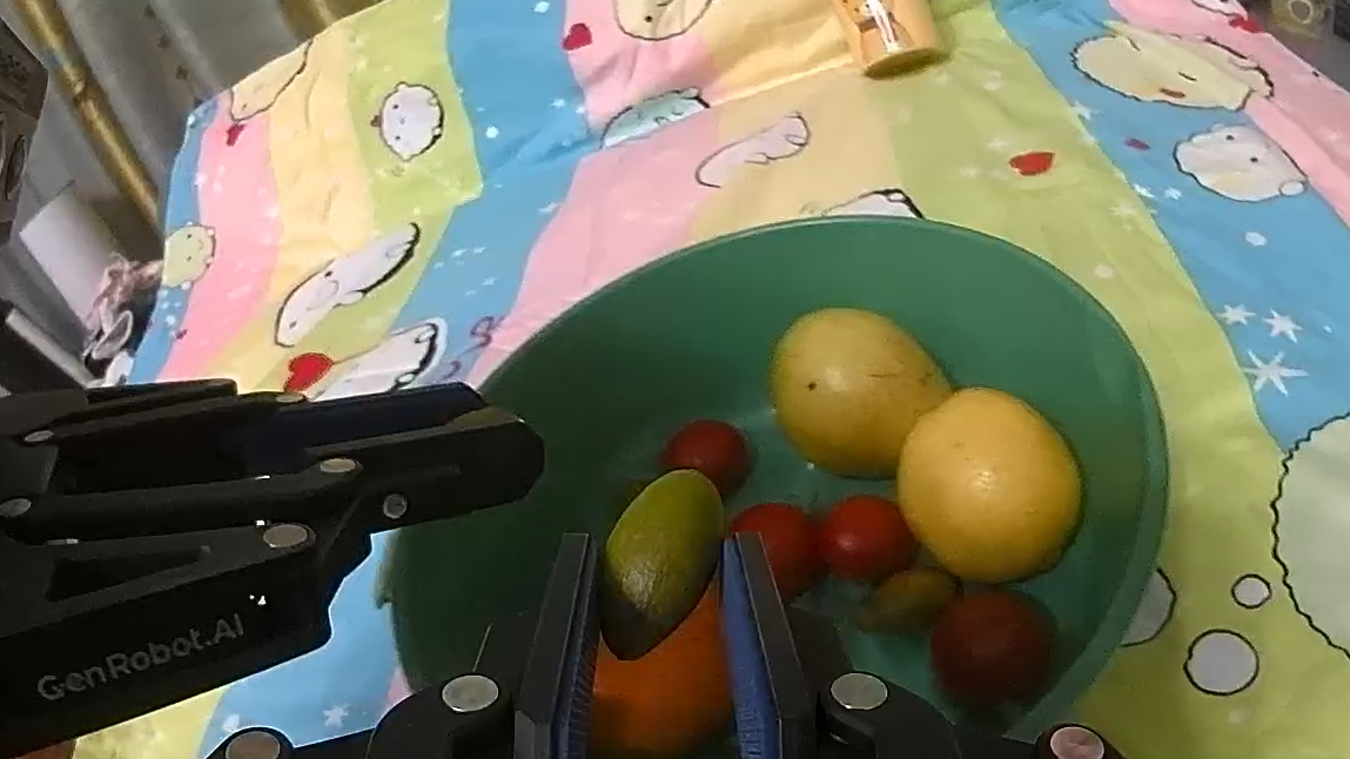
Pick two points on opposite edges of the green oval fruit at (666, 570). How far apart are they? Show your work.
True span ≈ 1.8 cm
Edges: (611, 532), (703, 596)
Span in the image = sqrt((703 - 611)^2 + (596 - 532)^2) = 112 px
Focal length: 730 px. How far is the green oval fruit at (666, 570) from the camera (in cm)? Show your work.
Distance = focal length * true span / span in the image = 730 * 1.8 / 112 = 11.7 cm
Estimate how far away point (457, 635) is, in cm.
19.2
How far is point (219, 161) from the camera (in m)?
0.704
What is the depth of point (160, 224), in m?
1.148
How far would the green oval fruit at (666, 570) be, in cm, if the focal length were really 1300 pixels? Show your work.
Distance = focal length * true span / span in the image = 1300 * 1.8 / 112 = 20.9 cm
